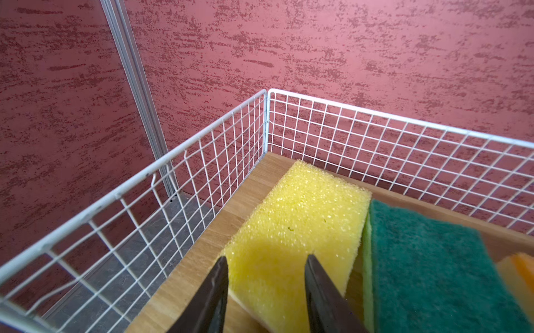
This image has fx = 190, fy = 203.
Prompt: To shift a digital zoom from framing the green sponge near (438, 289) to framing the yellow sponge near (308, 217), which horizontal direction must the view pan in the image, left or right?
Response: left

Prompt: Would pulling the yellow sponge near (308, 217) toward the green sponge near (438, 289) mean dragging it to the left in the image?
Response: no

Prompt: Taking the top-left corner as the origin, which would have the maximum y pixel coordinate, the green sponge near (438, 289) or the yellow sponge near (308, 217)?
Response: the green sponge

